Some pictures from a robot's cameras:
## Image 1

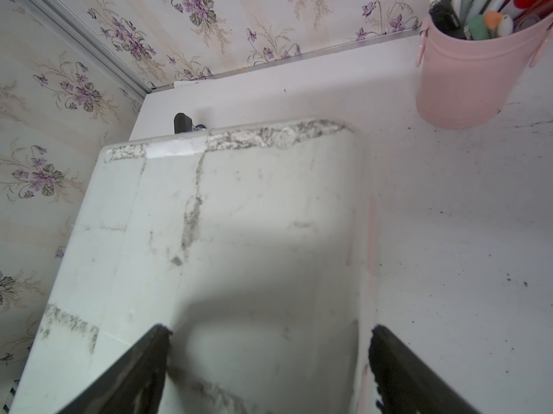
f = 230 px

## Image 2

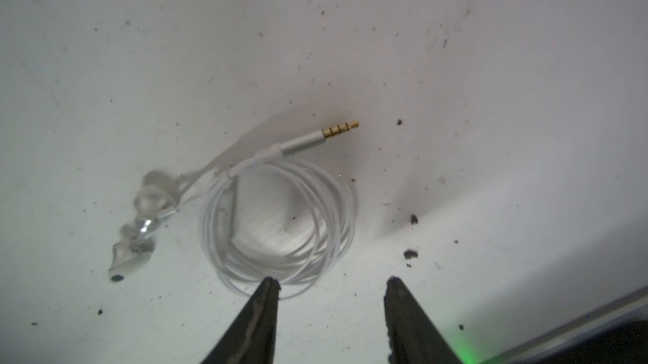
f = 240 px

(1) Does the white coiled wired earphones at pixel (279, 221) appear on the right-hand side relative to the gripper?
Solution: nope
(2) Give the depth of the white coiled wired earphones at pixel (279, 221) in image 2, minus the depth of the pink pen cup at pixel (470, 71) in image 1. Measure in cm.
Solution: -11.2
